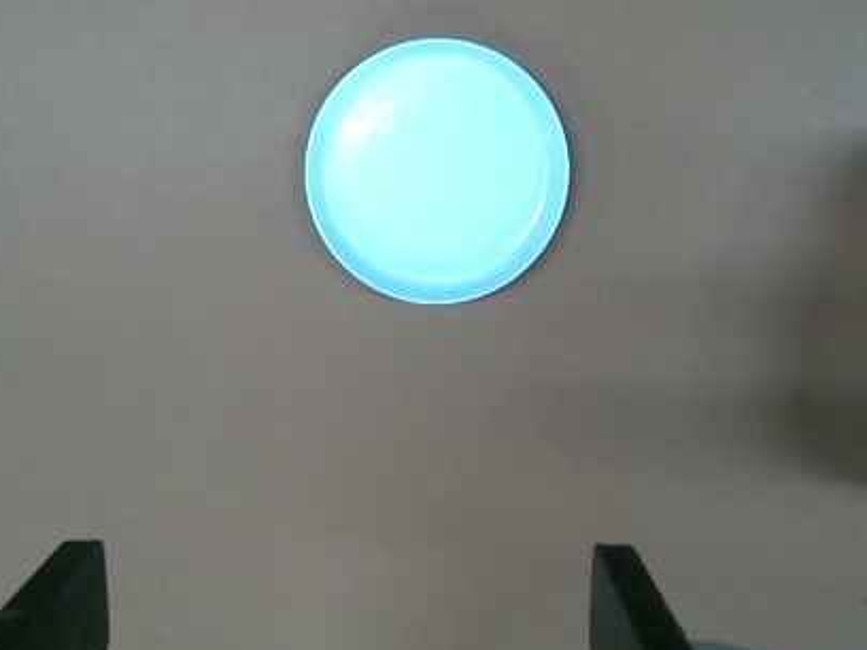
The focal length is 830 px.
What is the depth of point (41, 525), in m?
0.657
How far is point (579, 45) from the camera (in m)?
0.577
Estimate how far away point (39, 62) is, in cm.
61.2
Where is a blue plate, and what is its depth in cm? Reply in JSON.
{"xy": [440, 175], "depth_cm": 59.1}
